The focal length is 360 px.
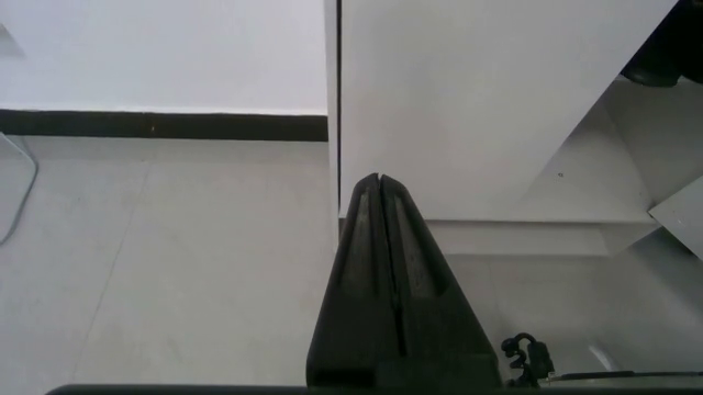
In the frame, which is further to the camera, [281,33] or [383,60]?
[281,33]

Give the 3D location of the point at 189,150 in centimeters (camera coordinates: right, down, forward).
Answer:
(-34.9, -11.7, 78.5)

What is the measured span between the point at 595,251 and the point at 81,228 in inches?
39.06

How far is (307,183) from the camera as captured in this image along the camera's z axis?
759 mm

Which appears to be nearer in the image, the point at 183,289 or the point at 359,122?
the point at 359,122

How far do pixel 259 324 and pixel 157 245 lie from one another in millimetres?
251

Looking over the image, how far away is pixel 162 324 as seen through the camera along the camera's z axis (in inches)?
23.65

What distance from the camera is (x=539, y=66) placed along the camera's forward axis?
0.334 metres

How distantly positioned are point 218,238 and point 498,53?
56.6 cm

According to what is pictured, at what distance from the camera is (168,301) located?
621 mm

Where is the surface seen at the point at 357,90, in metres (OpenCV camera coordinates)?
(0.009, -0.113, 0.356)

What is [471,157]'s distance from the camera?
441mm

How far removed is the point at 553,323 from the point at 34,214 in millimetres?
997

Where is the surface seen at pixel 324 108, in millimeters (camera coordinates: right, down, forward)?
(-50, -199, 743)

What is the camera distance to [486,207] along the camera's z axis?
54.1 cm

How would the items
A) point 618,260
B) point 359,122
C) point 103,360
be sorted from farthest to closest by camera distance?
point 618,260 → point 103,360 → point 359,122

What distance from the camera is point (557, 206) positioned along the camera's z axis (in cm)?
58.1

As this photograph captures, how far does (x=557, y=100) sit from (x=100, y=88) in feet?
2.576

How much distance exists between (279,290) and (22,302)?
17.10 inches

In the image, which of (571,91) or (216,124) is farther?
(216,124)

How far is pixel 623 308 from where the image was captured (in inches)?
25.80

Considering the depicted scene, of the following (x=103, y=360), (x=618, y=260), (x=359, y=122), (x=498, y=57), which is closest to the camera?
(x=498, y=57)

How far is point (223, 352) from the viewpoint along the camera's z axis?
1.914ft
